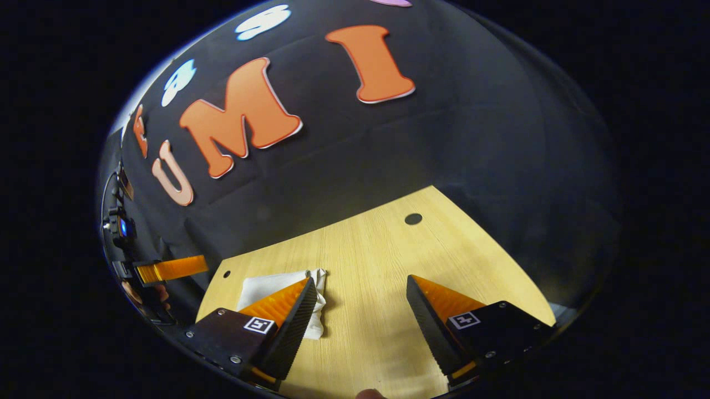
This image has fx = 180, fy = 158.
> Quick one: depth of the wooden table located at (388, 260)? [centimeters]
About 39.6 centimeters
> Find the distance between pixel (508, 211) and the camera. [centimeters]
About 48.0 centimeters
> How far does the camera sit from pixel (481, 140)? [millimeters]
About 417 millimeters
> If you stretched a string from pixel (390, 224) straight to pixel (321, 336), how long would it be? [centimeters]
About 38.9 centimeters
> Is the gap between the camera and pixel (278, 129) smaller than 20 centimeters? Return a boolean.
False
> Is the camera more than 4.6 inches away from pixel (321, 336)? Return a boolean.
True
